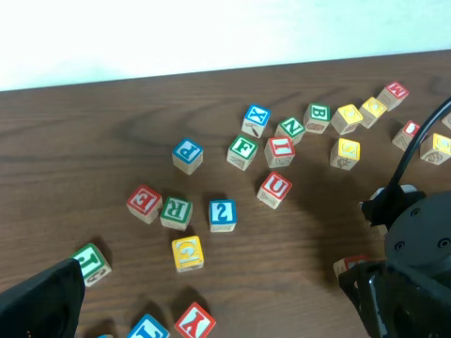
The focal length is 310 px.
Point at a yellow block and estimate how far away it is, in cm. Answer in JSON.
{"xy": [188, 252], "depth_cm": 32.9}
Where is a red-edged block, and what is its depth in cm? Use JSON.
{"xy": [144, 203], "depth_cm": 35.0}
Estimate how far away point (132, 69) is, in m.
0.466
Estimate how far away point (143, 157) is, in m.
0.413
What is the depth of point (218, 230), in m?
0.369
